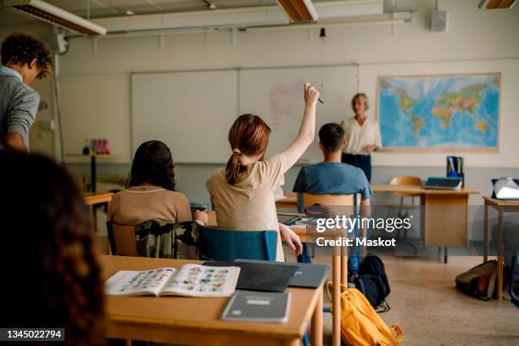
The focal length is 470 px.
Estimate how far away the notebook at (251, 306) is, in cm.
106.3
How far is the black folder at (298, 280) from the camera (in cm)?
131.6
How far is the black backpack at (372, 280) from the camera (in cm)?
317.0
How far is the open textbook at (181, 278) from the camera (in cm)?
125.1
